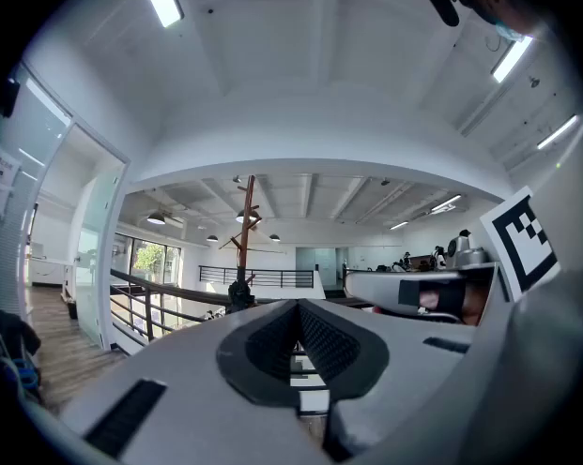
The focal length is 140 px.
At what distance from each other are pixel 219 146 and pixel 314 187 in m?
3.39

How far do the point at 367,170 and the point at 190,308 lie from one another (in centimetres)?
762.1

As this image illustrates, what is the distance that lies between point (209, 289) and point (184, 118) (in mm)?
6815

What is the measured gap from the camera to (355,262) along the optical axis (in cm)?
648.8

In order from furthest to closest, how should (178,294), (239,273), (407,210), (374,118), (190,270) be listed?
(190,270)
(407,210)
(374,118)
(178,294)
(239,273)

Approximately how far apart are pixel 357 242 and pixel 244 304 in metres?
6.64

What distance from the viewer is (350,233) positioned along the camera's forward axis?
6375mm

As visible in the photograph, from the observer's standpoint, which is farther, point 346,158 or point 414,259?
point 414,259

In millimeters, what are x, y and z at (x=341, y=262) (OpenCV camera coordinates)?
(2436, 1506, 6644)

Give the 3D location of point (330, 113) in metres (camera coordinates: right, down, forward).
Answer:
(0.418, -1.276, 1.219)

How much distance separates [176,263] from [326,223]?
7258 mm

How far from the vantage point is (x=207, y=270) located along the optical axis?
20.686 ft

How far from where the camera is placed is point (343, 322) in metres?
0.07

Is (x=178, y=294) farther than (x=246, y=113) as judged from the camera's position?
No

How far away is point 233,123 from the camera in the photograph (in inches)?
52.49

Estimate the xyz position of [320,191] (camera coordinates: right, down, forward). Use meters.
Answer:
(0.951, -1.342, 4.475)

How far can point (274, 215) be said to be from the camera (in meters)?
6.01

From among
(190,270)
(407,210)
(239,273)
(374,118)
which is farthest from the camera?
(190,270)

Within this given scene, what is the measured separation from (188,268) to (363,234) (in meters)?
8.55

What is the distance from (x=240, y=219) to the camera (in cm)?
278.8

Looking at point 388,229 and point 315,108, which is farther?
point 388,229

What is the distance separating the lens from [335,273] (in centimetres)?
651.6

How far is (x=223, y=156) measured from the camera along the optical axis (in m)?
1.21
